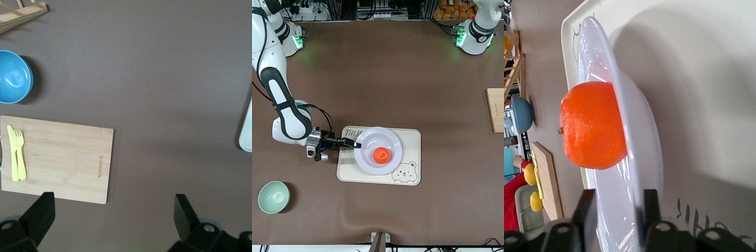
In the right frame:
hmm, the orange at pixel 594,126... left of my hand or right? Left.
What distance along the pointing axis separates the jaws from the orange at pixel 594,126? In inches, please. 1.6 in.
